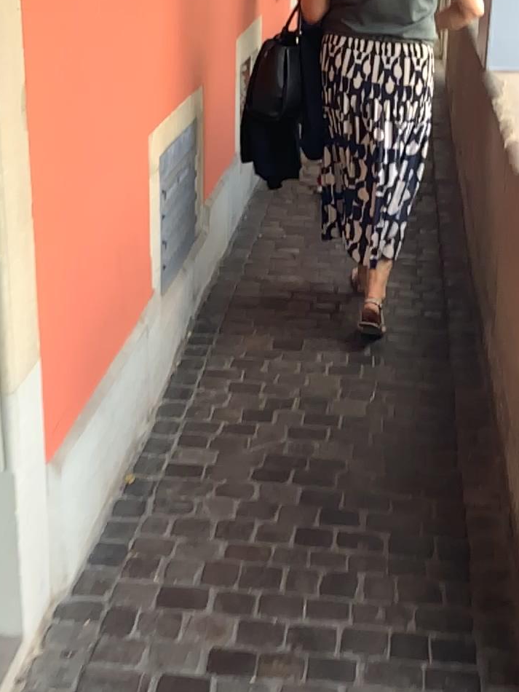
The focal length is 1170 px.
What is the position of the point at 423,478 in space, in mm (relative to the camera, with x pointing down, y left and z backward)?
(342, -424, -3025)

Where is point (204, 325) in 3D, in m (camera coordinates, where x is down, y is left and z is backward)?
(-0.07, 0.18, -3.91)

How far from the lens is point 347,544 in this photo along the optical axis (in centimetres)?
273

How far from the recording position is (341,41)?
12.2 ft

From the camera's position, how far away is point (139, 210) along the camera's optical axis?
10.2 feet

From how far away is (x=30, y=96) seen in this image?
211cm

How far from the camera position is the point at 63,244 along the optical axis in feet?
7.76

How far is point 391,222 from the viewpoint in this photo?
3791mm

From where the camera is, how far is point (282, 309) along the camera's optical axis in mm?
4045

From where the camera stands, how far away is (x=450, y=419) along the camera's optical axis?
132 inches

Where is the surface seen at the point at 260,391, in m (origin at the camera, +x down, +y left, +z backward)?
(0.13, 0.00, -3.46)

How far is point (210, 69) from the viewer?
4444 mm
